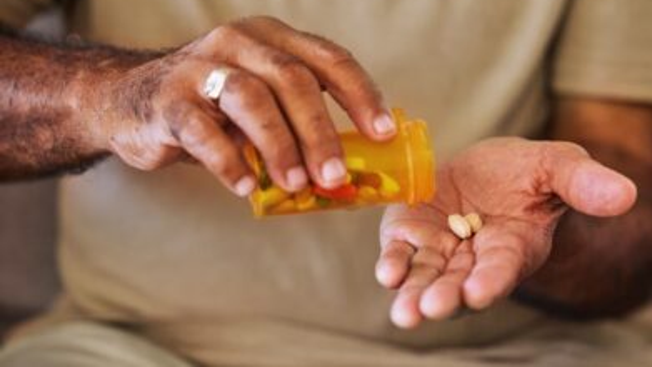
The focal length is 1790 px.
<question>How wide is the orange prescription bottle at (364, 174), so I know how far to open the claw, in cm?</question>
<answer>~2.8 cm.</answer>
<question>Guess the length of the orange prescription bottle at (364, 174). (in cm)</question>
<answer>~7.0 cm.</answer>
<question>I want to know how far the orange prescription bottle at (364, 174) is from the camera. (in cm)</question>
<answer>~66.5 cm.</answer>
